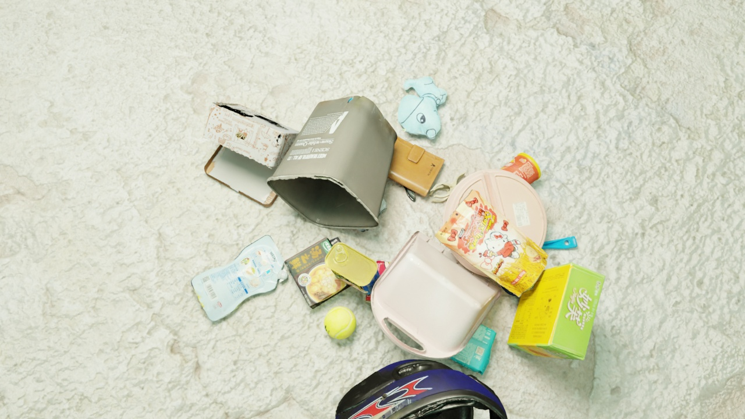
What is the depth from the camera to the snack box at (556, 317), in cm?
101.2
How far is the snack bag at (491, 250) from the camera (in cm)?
106.6
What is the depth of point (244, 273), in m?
1.101
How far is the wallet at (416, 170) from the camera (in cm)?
119.9
